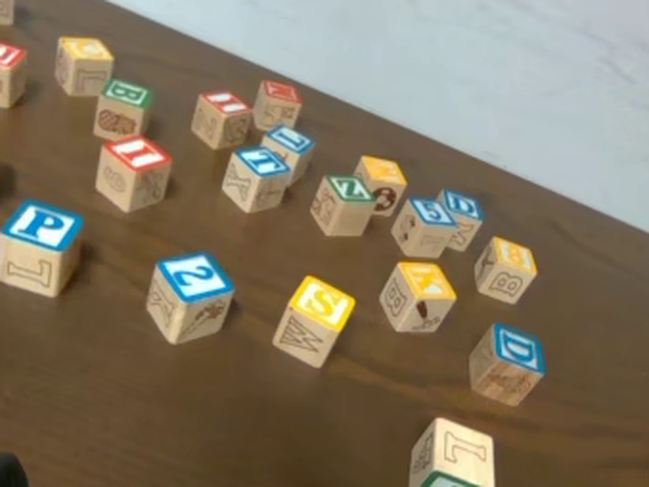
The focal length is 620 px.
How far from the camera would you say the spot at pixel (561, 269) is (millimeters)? 506
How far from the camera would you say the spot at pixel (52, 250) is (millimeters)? 285
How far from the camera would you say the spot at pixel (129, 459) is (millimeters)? 253
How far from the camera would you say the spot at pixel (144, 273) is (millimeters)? 339
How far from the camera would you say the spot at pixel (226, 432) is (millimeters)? 279
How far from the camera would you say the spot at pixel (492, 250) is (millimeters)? 432
